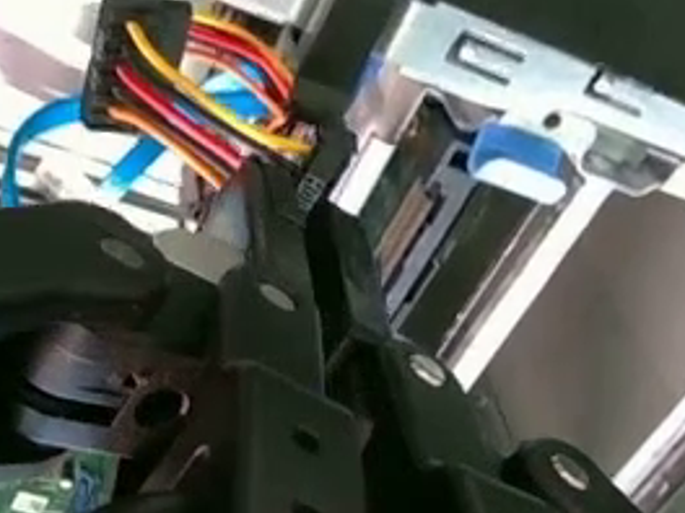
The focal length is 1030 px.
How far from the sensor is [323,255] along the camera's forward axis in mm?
156

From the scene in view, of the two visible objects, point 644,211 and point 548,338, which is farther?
point 548,338

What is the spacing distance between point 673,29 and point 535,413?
0.523 ft

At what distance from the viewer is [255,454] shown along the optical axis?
0.290 feet

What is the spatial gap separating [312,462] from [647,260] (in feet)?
0.65

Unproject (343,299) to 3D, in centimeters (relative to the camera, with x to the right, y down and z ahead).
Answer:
(0.0, 0.6, 14.6)

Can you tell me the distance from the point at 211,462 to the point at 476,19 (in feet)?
0.29

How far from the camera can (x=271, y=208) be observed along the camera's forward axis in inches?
6.04

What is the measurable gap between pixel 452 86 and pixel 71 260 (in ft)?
0.25

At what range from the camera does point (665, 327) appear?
10.13 inches

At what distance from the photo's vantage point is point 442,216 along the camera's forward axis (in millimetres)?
197

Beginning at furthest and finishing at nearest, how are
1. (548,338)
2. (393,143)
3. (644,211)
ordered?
(548,338) → (644,211) → (393,143)

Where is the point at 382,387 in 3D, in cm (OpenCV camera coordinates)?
(0.5, 1.6, 12.9)

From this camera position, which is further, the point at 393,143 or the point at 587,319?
the point at 587,319

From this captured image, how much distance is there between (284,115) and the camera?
0.17 meters

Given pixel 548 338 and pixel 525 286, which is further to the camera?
pixel 548 338

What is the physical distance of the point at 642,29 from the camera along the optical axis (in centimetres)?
16.0

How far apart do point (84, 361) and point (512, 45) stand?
0.09m

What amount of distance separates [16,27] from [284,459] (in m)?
0.26

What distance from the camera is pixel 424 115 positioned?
0.654ft

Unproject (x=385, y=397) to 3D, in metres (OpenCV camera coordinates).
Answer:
(0.005, 0.017, 0.128)

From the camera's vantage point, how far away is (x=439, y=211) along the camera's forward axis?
196 millimetres

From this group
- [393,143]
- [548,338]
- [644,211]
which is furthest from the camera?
[548,338]
